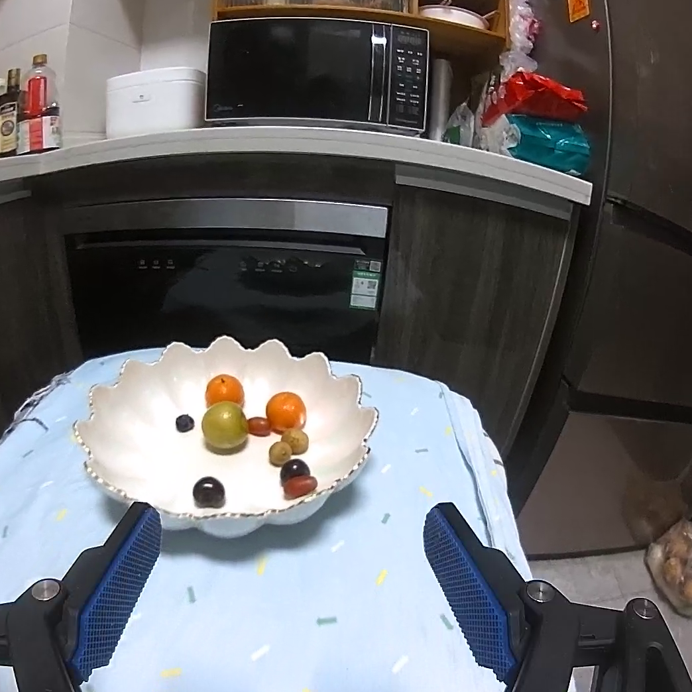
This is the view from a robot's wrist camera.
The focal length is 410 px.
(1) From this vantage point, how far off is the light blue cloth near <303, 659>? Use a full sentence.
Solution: The light blue cloth near <303, 659> appears at a camera distance of 0.23 m.
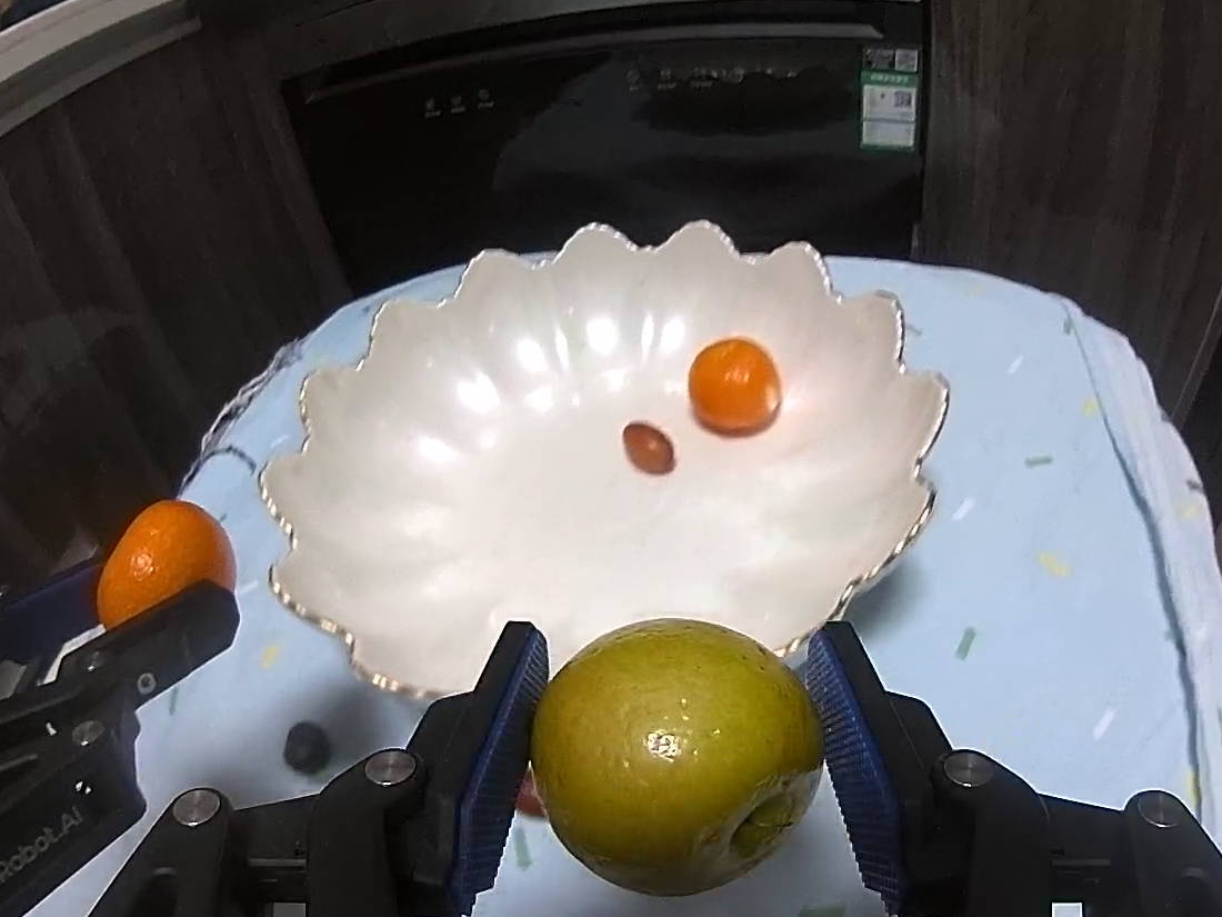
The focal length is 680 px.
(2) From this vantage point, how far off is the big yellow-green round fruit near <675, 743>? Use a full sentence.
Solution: The big yellow-green round fruit near <675, 743> appears at a camera distance of 0.08 m.
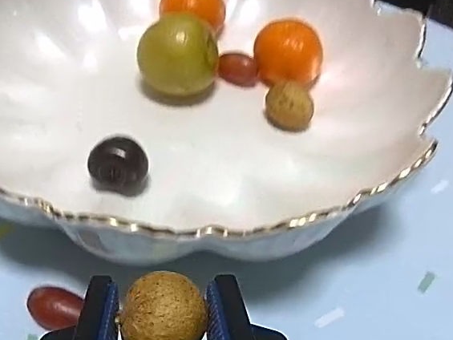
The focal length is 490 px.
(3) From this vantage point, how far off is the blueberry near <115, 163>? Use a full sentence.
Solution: The blueberry near <115, 163> appears at a camera distance of 0.23 m.
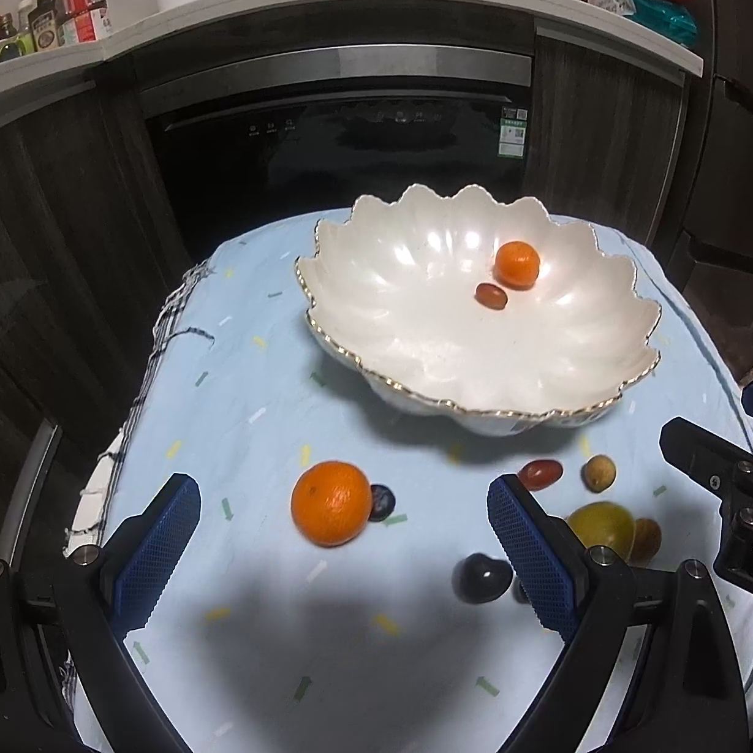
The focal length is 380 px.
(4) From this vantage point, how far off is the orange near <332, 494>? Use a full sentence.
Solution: The orange near <332, 494> appears at a camera distance of 0.18 m.
